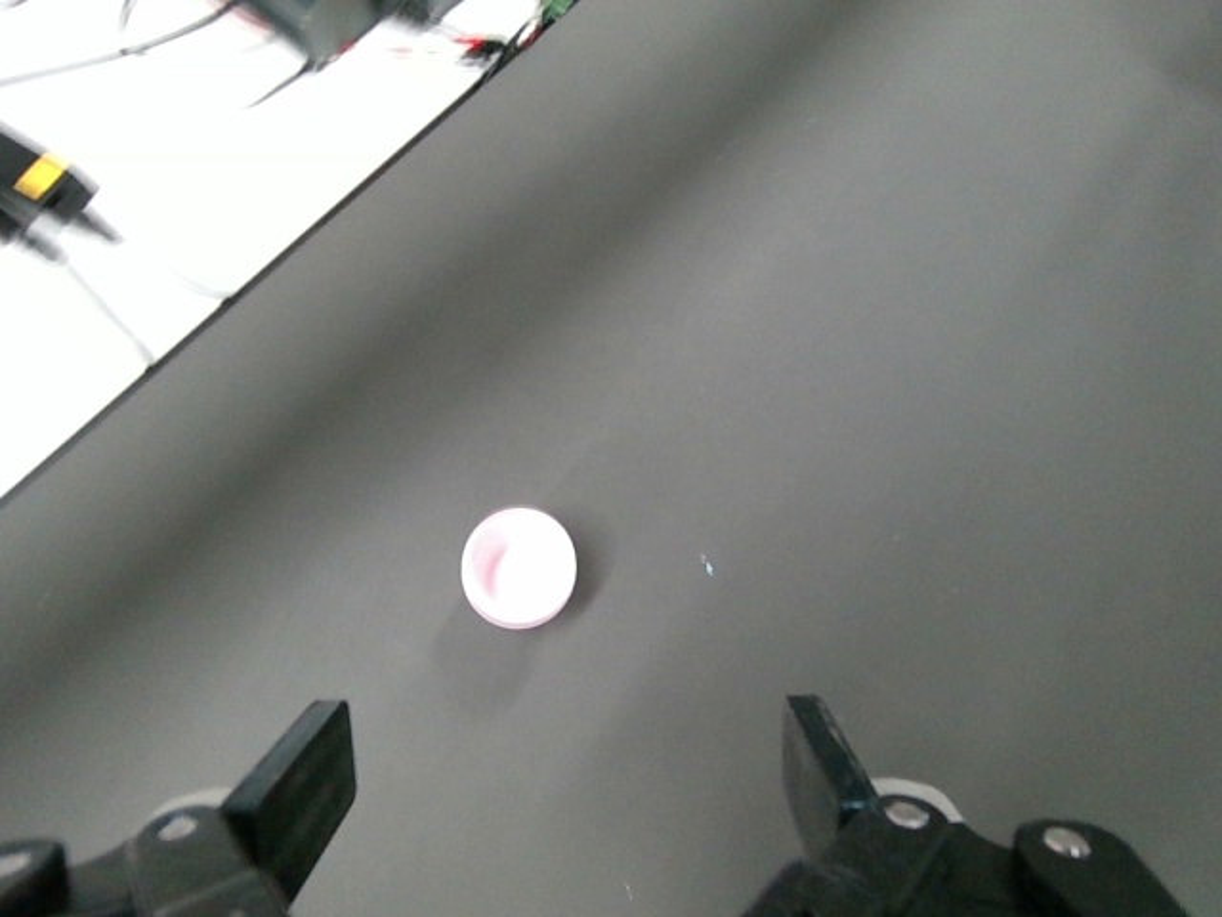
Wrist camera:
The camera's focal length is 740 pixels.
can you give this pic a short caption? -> gripper over a pale pink round object
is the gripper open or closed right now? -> it's open
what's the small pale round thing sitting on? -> a dark grey surface
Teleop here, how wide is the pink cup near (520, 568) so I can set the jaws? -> 8 centimeters.
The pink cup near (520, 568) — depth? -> 51 centimeters.
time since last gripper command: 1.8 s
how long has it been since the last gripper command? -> it's been 1.8 s since the last gripper command.
